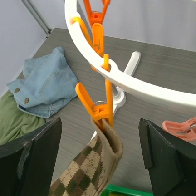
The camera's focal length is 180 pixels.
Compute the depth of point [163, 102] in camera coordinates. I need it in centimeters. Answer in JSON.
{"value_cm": 11.0}

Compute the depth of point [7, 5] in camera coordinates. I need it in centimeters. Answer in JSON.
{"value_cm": 75.2}

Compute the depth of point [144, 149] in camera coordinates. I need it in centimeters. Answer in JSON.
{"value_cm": 13.5}

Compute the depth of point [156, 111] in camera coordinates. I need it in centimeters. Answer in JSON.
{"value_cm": 52.7}

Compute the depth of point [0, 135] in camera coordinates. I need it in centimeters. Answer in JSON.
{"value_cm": 62.2}

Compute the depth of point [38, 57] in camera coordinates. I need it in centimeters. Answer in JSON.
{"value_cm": 82.9}

